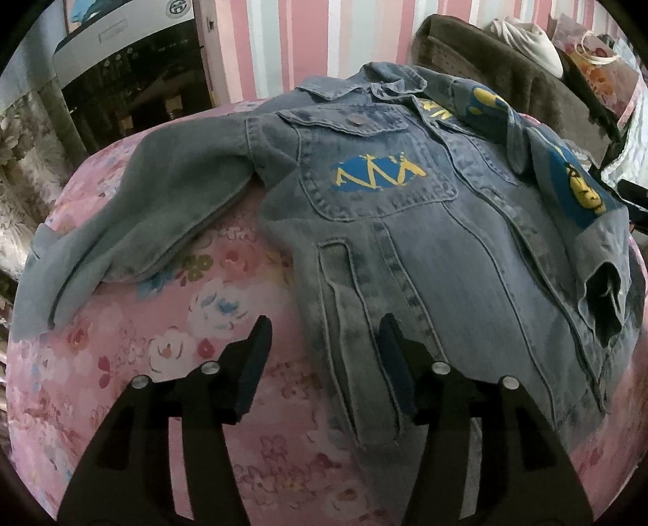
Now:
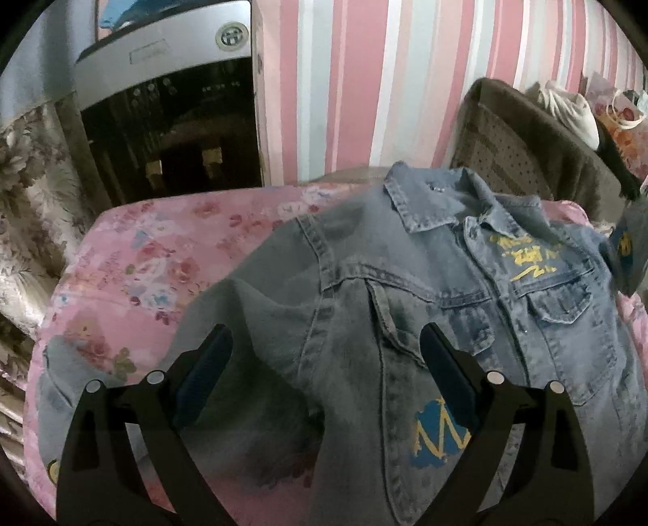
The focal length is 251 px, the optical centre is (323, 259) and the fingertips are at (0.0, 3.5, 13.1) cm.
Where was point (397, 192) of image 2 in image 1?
[310, 85]
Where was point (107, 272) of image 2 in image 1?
[84, 189]
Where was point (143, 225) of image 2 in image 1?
[113, 154]
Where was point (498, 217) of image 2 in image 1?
[401, 84]
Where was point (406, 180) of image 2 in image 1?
[315, 78]
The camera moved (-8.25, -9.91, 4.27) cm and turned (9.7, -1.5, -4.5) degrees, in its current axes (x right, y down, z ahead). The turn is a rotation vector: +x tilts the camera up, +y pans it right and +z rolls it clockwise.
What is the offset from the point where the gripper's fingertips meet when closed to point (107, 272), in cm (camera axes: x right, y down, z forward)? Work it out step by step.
In image 1: (84, 189)
Lens distortion: too large to triangulate
Estimated depth ≈ 20.0 cm
Right of the camera ≈ -23.8 cm
Down from the camera ≈ 1.4 cm
Offset = (right, down, depth) − fingertips = (-23.8, 1.4, 20.0) − (0.0, 3.5, 13.1) = (-23.8, -2.1, 6.9) cm
Would closing now pinch that exact spot? no
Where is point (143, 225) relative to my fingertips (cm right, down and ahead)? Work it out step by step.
In image 1: (113, 154)
Lens distortion: too large to triangulate
Estimated depth ≈ 25.2 cm
Right of the camera ≈ -22.5 cm
Down from the camera ≈ -4.3 cm
Offset = (right, down, depth) − fingertips = (-22.5, -4.3, 25.2) − (0.0, 3.5, 13.1) = (-22.5, -7.8, 12.1) cm
Would closing now pinch that exact spot? no
